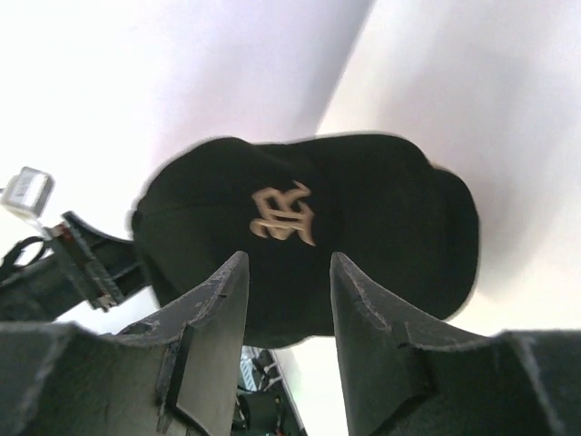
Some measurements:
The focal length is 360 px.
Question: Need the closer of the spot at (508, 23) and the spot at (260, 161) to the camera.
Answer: spot at (260, 161)

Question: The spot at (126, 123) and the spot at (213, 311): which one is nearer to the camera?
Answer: spot at (213, 311)

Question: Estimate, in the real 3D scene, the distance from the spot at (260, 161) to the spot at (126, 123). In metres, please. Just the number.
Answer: 0.396

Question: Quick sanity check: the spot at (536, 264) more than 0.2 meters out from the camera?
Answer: yes

